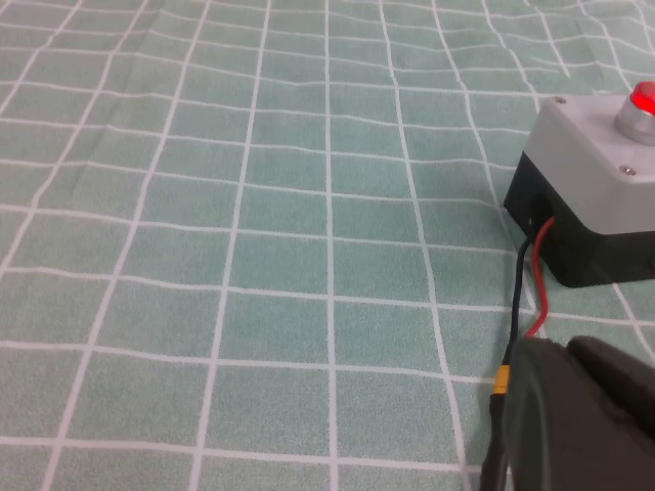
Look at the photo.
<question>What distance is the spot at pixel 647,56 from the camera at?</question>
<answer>Approx. 515 millimeters.</answer>
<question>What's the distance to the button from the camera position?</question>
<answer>Approx. 278 millimeters.</answer>
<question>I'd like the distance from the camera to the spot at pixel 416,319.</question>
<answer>Approx. 279 millimeters.</answer>
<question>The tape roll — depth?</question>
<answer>Not in this picture.</answer>
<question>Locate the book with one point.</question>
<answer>Can't see any book.</answer>
